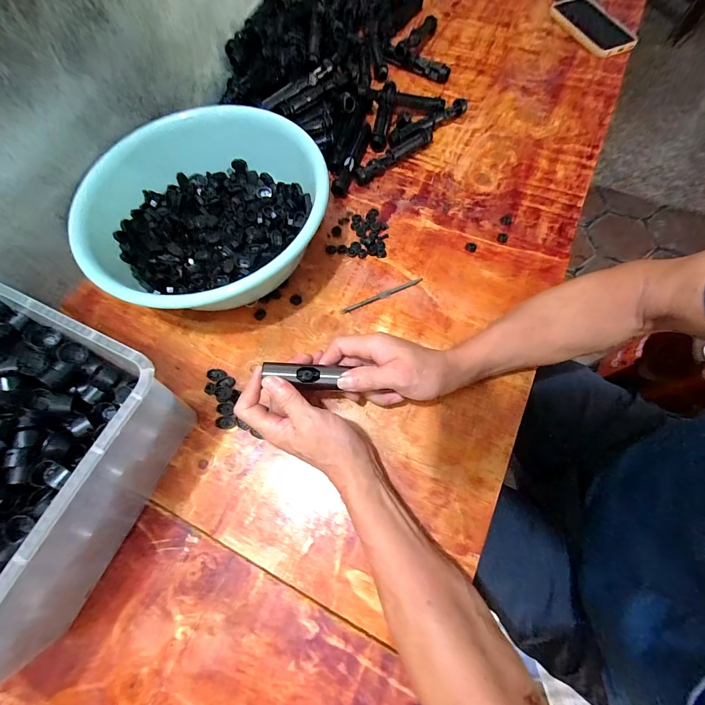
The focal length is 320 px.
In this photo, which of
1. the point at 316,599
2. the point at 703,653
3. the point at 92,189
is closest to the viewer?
the point at 703,653

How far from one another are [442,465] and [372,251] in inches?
11.52

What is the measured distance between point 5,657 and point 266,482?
0.723 ft

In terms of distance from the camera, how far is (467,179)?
1.636 ft

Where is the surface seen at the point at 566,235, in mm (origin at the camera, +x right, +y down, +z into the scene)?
(299, -163, 452)

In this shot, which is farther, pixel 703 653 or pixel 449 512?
pixel 449 512

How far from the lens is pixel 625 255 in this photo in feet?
3.85

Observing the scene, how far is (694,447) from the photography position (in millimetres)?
278

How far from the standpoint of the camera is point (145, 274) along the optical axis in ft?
1.37

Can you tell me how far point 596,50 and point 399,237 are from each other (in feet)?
1.78

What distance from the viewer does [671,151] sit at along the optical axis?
51.84 inches

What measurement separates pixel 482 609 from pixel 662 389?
0.73 m

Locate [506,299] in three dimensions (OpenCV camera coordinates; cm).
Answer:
(19.9, -6.9, 41.7)

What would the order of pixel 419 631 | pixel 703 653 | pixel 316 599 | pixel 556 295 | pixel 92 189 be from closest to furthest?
pixel 703 653 → pixel 419 631 → pixel 316 599 → pixel 556 295 → pixel 92 189

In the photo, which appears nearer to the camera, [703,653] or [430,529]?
[703,653]

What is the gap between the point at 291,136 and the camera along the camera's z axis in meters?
0.43

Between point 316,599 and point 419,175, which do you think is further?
point 419,175

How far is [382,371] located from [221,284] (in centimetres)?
25.7

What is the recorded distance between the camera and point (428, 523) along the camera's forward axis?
33.3cm

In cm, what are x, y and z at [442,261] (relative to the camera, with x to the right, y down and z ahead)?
(12.4, -12.5, 44.6)

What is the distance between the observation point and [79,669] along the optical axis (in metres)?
0.30

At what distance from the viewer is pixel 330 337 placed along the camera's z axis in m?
0.41
